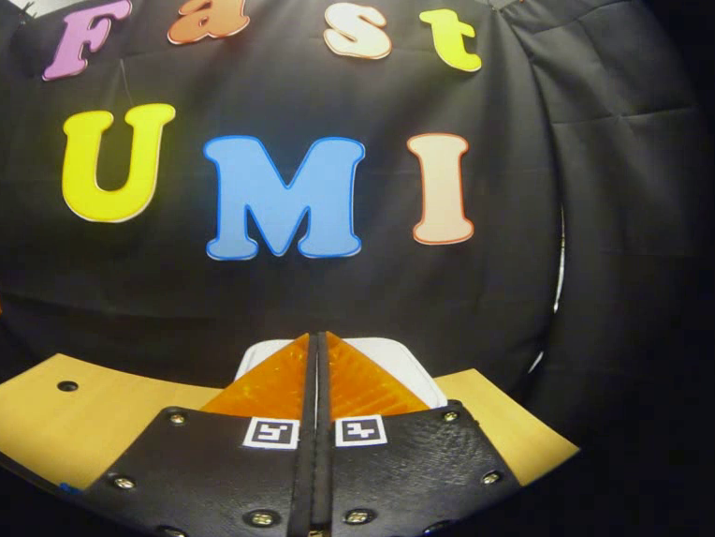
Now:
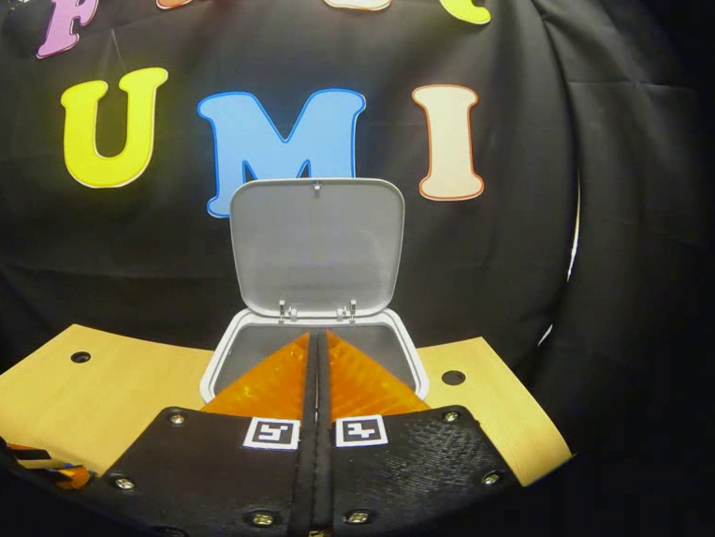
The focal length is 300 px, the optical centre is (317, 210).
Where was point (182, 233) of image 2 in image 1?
[179, 272]
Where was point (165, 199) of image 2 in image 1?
[163, 237]
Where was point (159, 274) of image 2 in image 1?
[154, 311]
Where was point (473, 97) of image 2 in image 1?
[463, 145]
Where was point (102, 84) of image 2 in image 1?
[107, 116]
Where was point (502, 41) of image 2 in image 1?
[491, 87]
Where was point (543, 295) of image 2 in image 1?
[532, 326]
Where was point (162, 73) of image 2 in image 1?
[169, 110]
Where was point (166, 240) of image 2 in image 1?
[163, 278]
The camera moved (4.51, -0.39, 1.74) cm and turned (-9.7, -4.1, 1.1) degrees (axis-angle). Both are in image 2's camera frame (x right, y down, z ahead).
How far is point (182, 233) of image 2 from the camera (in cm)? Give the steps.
Match in image 1: (179, 272)
Lens distortion: too large to triangulate
Estimated depth ≈ 61.9 cm
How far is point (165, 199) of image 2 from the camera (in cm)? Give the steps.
Match in image 1: (163, 237)
Lens distortion: too large to triangulate
Estimated depth ≈ 60.4 cm
